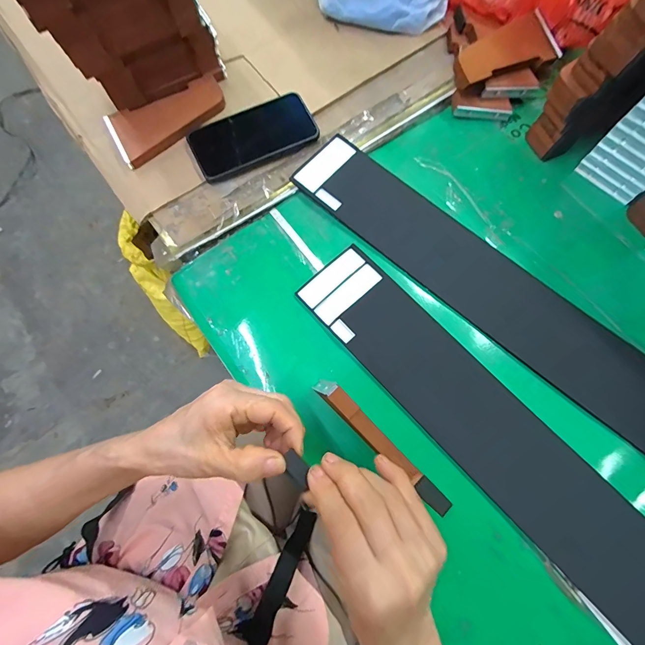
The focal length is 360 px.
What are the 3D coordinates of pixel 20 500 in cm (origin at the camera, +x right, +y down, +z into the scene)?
(-22.2, 13.1, 26.3)

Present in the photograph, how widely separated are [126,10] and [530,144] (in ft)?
1.67

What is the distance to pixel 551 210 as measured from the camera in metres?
0.47

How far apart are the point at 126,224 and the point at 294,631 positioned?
792 millimetres

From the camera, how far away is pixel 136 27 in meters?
0.39

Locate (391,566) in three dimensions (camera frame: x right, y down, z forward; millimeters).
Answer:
(36, 129, 189)

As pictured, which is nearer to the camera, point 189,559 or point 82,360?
point 189,559

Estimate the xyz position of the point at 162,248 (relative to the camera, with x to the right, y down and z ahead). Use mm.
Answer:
(-196, -91, 439)

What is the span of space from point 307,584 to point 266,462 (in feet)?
0.97

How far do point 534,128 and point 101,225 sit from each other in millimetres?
1256

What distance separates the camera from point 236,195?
0.46m

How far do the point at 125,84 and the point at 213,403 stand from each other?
452 millimetres

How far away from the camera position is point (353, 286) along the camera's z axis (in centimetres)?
41.9

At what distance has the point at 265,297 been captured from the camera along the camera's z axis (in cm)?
41.9

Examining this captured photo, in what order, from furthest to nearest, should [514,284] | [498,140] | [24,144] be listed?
1. [24,144]
2. [498,140]
3. [514,284]

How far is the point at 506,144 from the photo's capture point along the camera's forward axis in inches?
19.68

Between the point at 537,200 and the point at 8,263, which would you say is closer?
the point at 537,200

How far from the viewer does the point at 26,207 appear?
3.997 feet

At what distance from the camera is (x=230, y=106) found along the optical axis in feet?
1.60

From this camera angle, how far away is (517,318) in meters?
0.46

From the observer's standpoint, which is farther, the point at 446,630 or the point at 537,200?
the point at 537,200

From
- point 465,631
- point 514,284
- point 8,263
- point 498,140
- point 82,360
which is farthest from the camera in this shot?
point 8,263

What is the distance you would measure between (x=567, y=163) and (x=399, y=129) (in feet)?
0.76
